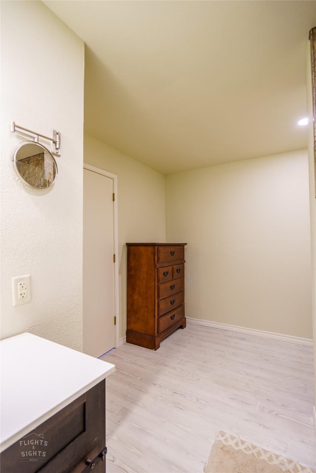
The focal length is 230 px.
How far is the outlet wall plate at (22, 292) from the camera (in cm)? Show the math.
Opposite edges: (20, 276), (21, 304)
Real size ≈ 12.8 cm
Size in the image = √((21 - 20)² + (304 - 276)²) = 28 px
Depth = focal length · real size / size in the image = 230 · 12.8 / 28 = 105.1 cm
